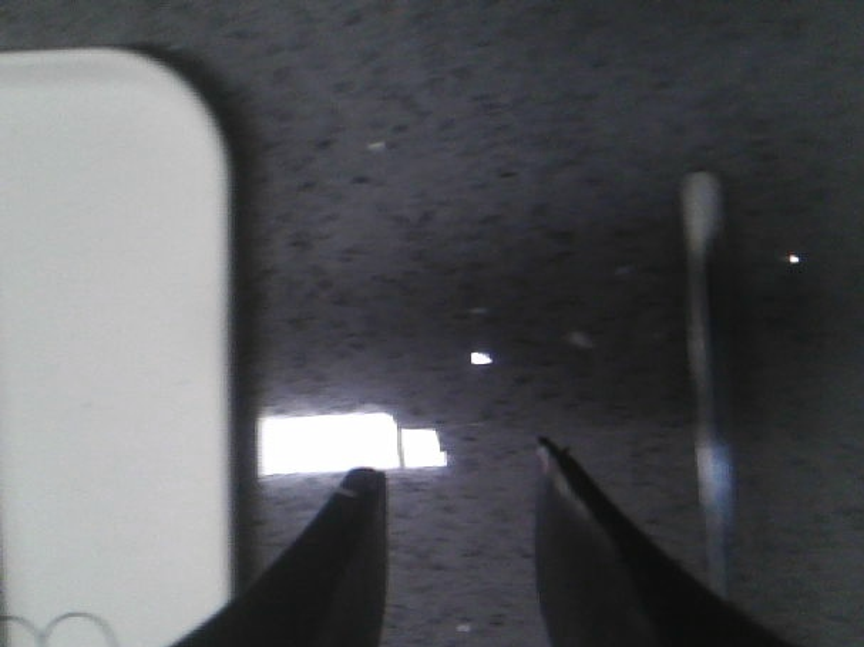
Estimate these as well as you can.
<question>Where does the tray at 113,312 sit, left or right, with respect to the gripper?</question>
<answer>left</answer>
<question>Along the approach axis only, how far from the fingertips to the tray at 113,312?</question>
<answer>91 mm</answer>
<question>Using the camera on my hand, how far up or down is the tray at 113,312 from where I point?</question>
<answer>up: 4 mm</answer>
